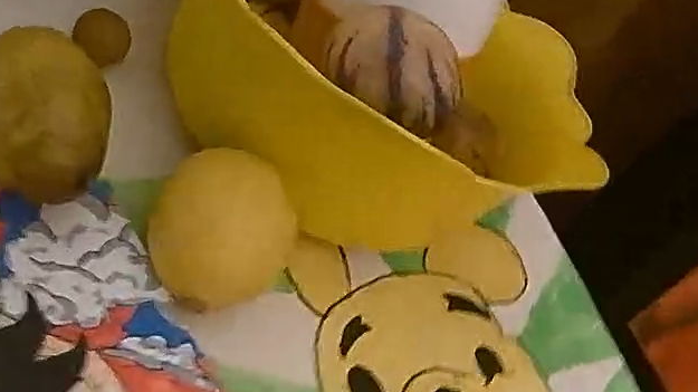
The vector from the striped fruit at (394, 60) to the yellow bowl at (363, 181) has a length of 0.055 m.
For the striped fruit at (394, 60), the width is 0.051 m.
